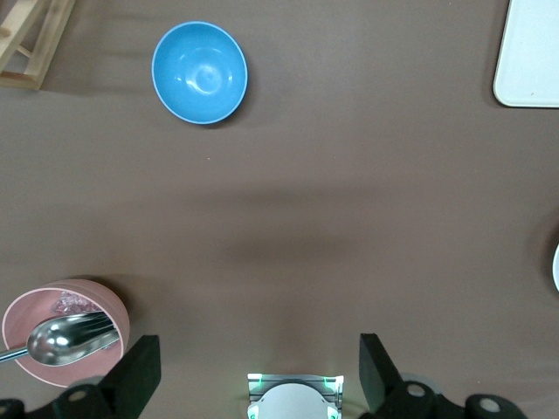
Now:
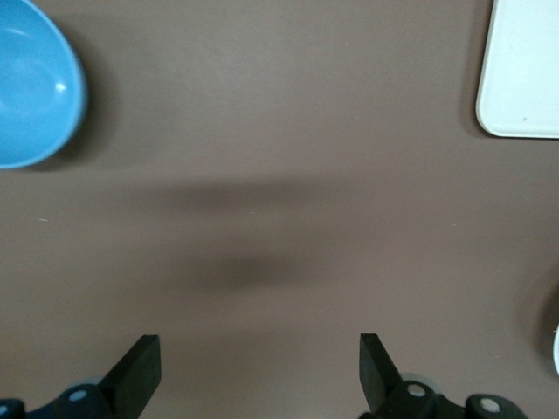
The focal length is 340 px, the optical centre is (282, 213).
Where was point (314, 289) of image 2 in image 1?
[373, 211]
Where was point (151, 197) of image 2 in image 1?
[272, 145]
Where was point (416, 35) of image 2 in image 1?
[450, 37]
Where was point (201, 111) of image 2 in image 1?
[306, 91]
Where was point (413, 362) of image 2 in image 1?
[442, 272]
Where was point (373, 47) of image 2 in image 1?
[419, 47]
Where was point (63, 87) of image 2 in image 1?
[232, 79]
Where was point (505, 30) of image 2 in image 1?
[516, 30]
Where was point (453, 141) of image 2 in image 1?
[476, 110]
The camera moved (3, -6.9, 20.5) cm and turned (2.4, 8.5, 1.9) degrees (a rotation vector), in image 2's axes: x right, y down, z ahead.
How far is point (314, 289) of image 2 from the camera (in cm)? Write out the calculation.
Same point in image 1: (373, 211)
Lens distortion: small
Corrected for the turn = (373, 211) rotated by (-2.4, -8.5, -1.9) degrees = (321, 223)
Parallax in y = 223 - 289 = -66 px
Pixels from centre = 223 - 213 = 10 px
Depth = (focal length * move down - pixels from centre * move ahead) / parallax = (340 * (-6.9) - 10 * 20.5) / (-66) = (-2346 - 205) / (-66) = -2551 / (-66) = 38.7 cm
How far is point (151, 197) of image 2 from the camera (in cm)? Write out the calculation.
Same point in image 1: (272, 145)
Lens distortion: small
Corrected for the turn = (272, 145) rotated by (-2.4, -8.5, -1.9) degrees = (219, 160)
Parallax in x = 219 - 151 = 68 px
Pixels from centre = 219 - 282 = -63 px
Depth = (focal length * move right - pixels from centre * move ahead) / parallax = (340 * 3 - (-63) * 20.5) / 68 = (1020 - (-1291.5)) / 68 = 2311.5 / 68 = 34.0 cm
